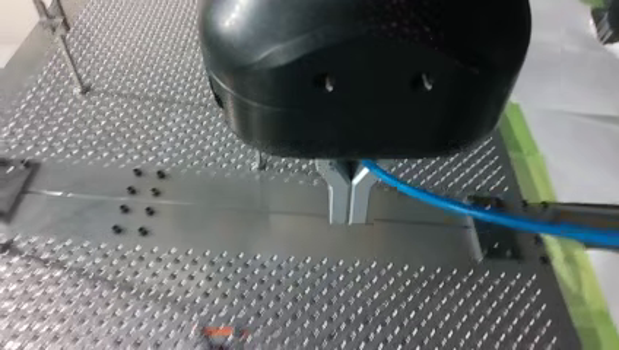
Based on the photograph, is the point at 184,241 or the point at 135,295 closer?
the point at 135,295

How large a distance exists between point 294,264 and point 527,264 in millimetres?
293

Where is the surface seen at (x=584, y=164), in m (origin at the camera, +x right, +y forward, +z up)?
(0.412, 0.679, 0.038)

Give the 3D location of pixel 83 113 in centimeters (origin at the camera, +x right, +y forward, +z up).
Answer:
(-33.6, 65.0, 11.1)

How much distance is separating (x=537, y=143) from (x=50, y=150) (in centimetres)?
71.4

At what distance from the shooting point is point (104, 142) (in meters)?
0.62

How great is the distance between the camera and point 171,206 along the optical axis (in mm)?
564

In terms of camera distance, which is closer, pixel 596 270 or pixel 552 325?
pixel 552 325

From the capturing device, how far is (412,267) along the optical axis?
1.782 feet

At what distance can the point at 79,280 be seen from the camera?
492 millimetres

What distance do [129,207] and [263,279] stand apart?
0.19 meters

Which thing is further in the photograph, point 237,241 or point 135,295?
point 237,241

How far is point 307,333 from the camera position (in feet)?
1.58

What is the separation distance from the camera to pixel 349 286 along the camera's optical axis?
1.714ft

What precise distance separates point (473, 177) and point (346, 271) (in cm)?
25.1

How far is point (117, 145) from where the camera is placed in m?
0.62

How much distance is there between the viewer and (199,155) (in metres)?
0.62

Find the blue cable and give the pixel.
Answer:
(451,203)
